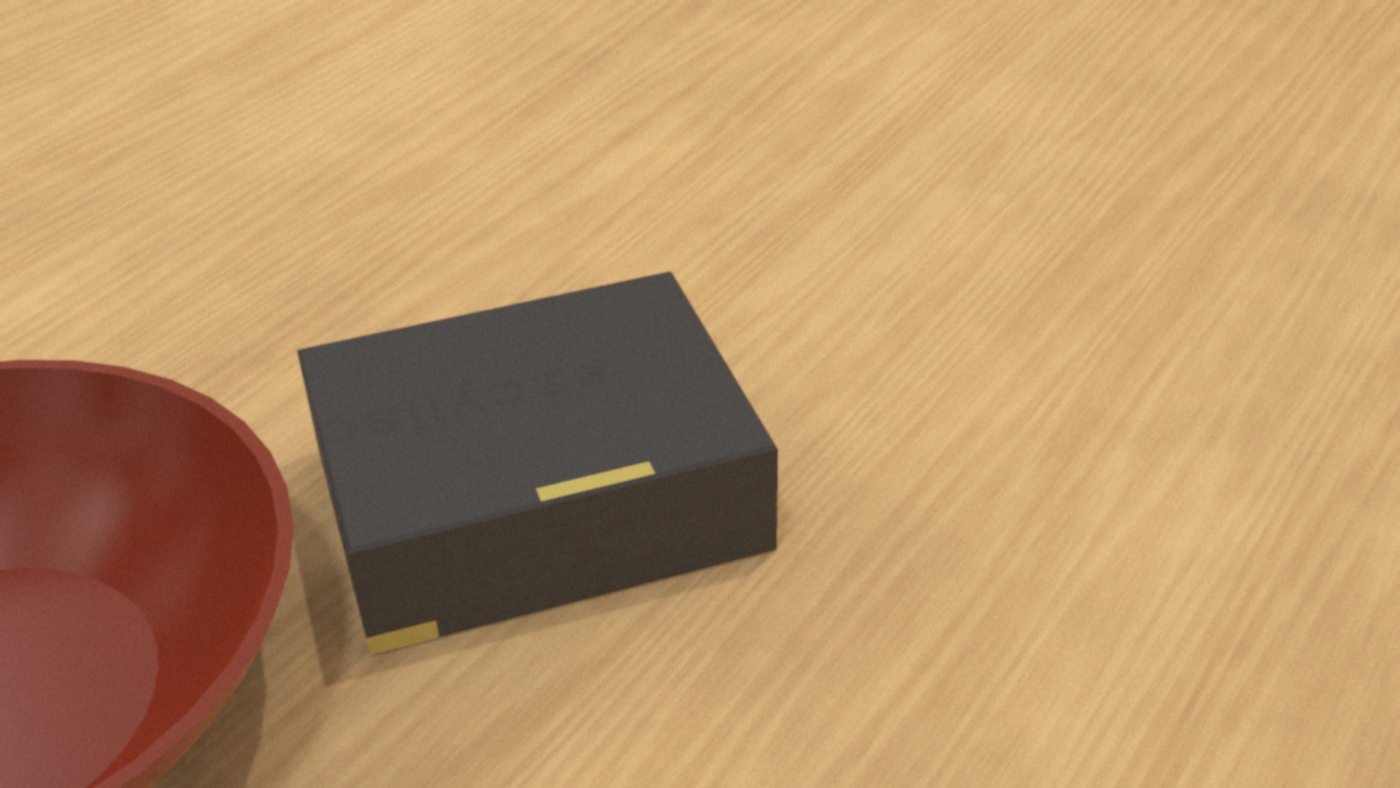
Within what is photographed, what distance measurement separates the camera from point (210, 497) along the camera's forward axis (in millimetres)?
336

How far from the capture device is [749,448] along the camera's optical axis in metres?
0.332

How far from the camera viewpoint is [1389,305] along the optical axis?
1.371ft

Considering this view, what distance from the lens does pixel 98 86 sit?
0.528 metres

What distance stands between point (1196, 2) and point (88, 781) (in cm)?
43.9

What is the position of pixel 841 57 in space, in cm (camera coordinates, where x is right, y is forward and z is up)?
(4.7, 53.4, 11.1)

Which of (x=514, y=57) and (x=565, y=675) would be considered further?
(x=514, y=57)

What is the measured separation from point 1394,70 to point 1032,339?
7.80 inches

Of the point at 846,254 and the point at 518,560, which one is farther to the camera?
the point at 846,254

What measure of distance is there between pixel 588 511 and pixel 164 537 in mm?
92

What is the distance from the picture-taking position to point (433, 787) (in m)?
0.303

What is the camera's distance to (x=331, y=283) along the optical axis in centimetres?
43.6

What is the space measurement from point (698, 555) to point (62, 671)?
0.130 m

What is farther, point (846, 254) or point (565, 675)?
point (846, 254)

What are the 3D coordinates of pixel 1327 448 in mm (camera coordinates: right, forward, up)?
(145, 374, -13)

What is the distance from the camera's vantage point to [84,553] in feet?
1.134

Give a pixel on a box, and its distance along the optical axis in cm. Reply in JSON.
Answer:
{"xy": [536, 457], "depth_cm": 33.1}

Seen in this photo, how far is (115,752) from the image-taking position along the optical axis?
30.6cm
